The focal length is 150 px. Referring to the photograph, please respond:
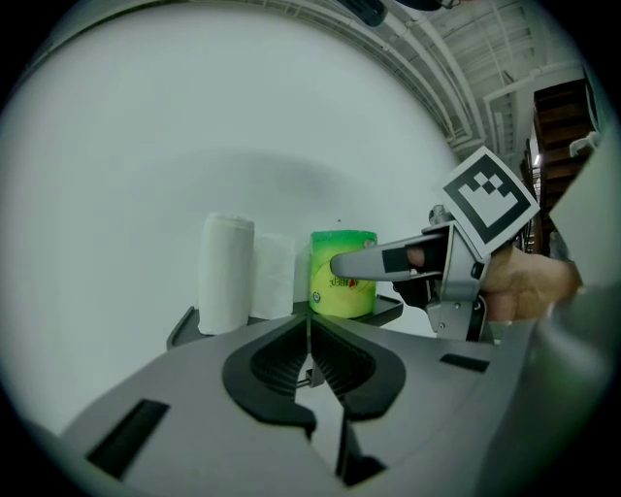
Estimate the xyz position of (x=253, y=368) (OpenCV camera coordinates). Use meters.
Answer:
(-0.024, 0.053, 0.050)

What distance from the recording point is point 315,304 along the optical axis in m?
0.174

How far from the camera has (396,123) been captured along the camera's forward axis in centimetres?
40.0

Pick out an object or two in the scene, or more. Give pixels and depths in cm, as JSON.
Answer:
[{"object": "old roll", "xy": [226, 274], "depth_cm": 11.0}]

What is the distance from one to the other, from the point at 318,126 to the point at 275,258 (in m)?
0.265

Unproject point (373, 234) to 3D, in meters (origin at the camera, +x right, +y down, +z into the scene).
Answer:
(0.076, -0.015, 0.168)

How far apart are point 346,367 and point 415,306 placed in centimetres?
15.4

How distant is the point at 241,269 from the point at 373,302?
15.5 cm

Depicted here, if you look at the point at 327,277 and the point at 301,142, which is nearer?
the point at 327,277

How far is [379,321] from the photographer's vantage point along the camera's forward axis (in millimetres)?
160

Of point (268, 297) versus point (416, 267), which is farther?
point (268, 297)

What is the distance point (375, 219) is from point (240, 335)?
299 mm

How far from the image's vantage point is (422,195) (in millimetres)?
406

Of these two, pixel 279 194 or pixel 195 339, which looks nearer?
pixel 195 339

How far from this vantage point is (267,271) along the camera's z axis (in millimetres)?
160

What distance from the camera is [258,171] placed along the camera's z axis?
7.42 inches

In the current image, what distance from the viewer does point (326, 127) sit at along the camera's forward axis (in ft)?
0.810

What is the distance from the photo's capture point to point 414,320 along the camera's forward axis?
1.205ft
